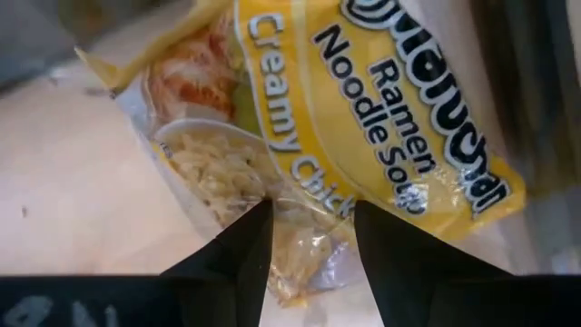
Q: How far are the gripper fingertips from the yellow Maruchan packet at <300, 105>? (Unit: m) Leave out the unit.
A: 0.041
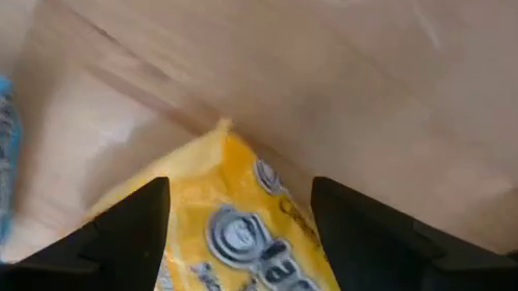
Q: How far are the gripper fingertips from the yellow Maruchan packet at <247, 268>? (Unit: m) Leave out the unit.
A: 0.034
